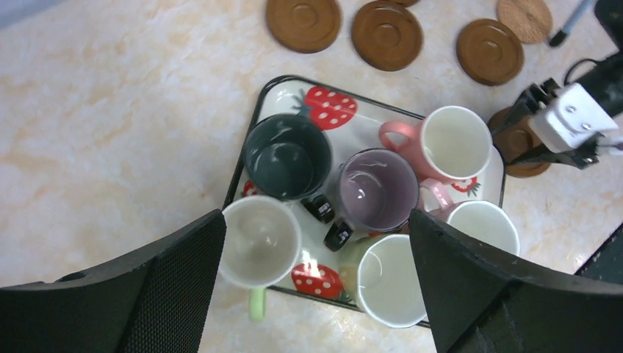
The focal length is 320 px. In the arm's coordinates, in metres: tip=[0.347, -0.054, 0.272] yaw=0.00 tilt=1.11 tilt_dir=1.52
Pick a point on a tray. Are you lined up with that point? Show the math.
Tray: at (351, 124)
Where the gripper would land if it went straight down: (295, 239)
Offset right in the image ≈ 0.074 m
Offset up in the image ≈ 0.154 m
Image right, in the arm's axes = (cos(yaw), sin(yaw)) = (cos(0.00), sin(0.00)) = (1.000, 0.000)
Image up, in the arm's axes = (-sin(yaw), cos(yaw)) = (0.000, 1.000)
Move = offset right × image right + offset up × image up = 0.074 × (1.000, 0.000) + 0.154 × (0.000, 1.000) = (0.074, 0.154) m
New position = tip + move = (0.347, -0.054) + (0.074, 0.154) = (0.421, 0.100) m
Length of the move = √(0.074² + 0.154²) = 0.171 m
Lined up (within 0.02 m)? 0.171 ≥ 0.02, so no
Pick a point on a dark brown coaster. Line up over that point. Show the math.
Dark brown coaster: at (303, 21)
Where the gripper would land if it went straight down: (295, 239)
Offset right in the image ≈ 0.006 m
Offset up in the image ≈ 0.302 m
Image right, in the arm's axes = (cos(yaw), sin(yaw)) = (cos(0.00), sin(0.00)) = (1.000, 0.000)
Image up, in the arm's axes = (-sin(yaw), cos(yaw)) = (0.000, 1.000)
Move = offset right × image right + offset up × image up = 0.006 × (1.000, 0.000) + 0.302 × (0.000, 1.000) = (0.006, 0.302) m
New position = tip + move = (0.347, -0.054) + (0.006, 0.302) = (0.353, 0.248) m
Length of the move = √(0.006² + 0.302²) = 0.302 m
Lined up before moving (within 0.02 m)? 0.302 ≥ 0.02, so no
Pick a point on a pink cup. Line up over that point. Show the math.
Pink cup: at (444, 148)
Where the gripper would land if it went straight down: (295, 239)
Offset right in the image ≈ 0.173 m
Offset up in the image ≈ 0.103 m
Image right, in the arm's axes = (cos(yaw), sin(yaw)) = (cos(0.00), sin(0.00)) = (1.000, 0.000)
Image up, in the arm's axes = (-sin(yaw), cos(yaw)) = (0.000, 1.000)
Move = offset right × image right + offset up × image up = 0.173 × (1.000, 0.000) + 0.103 × (0.000, 1.000) = (0.173, 0.103) m
New position = tip + move = (0.347, -0.054) + (0.173, 0.103) = (0.520, 0.049) m
Length of the move = √(0.173² + 0.103²) = 0.201 m
Lined up before moving (within 0.02 m)? 0.201 ≥ 0.02, so no
